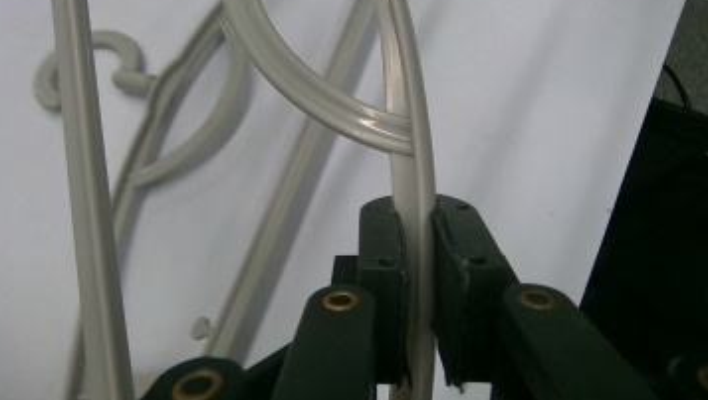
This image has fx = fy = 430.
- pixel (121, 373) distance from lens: 9.0 cm
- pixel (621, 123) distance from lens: 22.2 cm
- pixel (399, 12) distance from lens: 10.2 cm
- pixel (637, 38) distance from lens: 24.0 cm
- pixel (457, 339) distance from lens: 7.7 cm
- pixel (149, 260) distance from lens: 22.1 cm
